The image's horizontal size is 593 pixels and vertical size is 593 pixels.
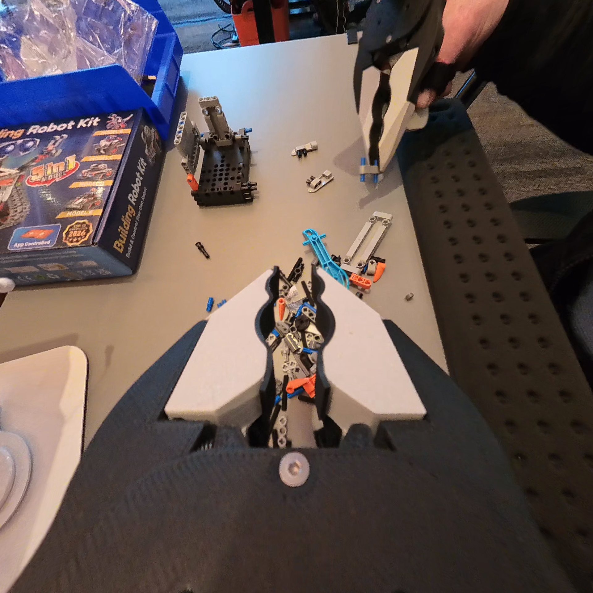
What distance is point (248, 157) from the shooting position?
35.2 centimetres

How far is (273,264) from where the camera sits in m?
0.29

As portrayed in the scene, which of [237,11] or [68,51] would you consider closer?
[68,51]

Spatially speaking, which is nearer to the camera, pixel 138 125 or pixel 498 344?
pixel 498 344

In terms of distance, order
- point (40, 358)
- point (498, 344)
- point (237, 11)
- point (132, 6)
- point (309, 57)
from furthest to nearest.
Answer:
point (237, 11), point (309, 57), point (132, 6), point (40, 358), point (498, 344)

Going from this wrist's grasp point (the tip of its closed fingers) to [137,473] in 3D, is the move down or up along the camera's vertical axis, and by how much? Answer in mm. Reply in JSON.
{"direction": "down", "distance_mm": 52}

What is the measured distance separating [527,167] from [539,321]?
1.48 metres

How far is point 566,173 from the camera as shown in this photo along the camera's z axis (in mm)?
1168

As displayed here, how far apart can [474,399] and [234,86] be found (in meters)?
0.57

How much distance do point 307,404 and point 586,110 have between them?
1.383ft

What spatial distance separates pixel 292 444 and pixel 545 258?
33.6 centimetres

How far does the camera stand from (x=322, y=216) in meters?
0.31

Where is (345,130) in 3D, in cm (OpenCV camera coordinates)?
(7.2, -24.4, 36.6)

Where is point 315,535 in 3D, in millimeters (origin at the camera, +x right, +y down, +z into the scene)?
(3, 39, 41)

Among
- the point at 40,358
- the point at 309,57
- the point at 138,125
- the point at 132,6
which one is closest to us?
the point at 40,358

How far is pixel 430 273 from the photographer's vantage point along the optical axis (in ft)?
0.85

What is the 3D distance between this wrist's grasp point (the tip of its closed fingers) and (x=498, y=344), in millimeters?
196

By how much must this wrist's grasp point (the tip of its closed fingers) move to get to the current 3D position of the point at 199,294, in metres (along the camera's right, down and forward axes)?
(-0.111, 0.014, 0.132)

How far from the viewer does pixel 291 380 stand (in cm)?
23.4

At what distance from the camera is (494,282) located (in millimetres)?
238

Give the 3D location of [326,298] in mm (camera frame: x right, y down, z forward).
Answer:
(13, 1, 106)

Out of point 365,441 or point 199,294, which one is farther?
point 199,294

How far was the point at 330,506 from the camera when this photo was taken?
0.04 metres

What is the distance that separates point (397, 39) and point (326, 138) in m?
0.14

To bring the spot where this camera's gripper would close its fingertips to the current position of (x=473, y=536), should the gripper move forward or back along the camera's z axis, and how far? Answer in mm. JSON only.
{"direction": "back", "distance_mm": 111}

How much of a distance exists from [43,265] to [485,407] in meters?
0.45

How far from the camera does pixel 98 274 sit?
0.964 feet
